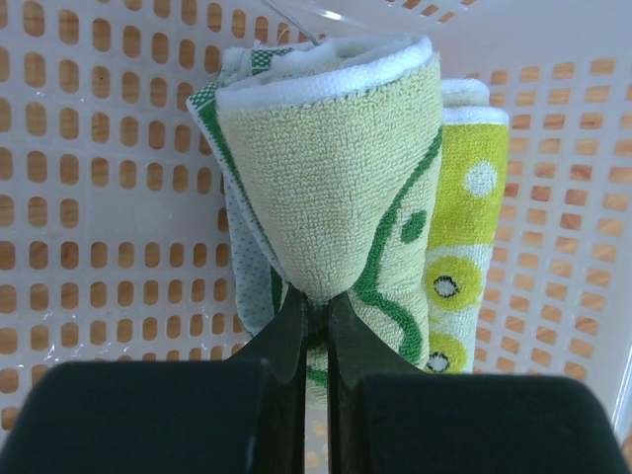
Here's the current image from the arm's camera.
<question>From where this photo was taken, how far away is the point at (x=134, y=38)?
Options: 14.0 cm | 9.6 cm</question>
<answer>14.0 cm</answer>
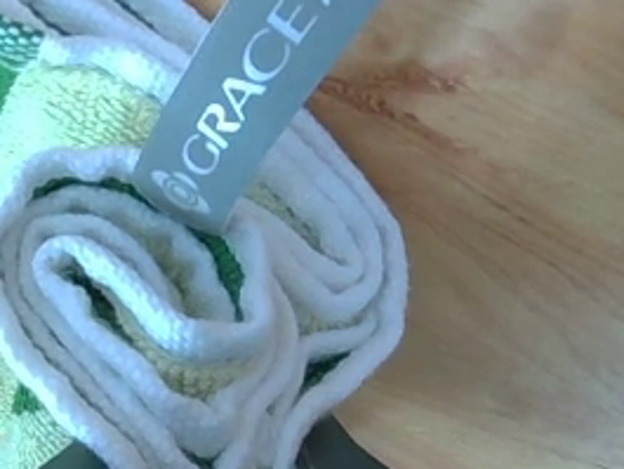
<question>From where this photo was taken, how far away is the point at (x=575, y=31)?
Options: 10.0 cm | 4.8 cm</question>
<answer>10.0 cm</answer>
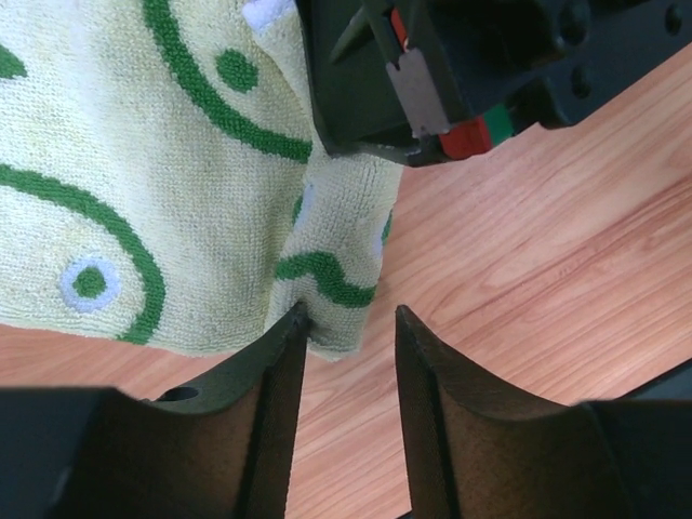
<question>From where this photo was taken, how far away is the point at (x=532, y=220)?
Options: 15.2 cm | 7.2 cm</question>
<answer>15.2 cm</answer>
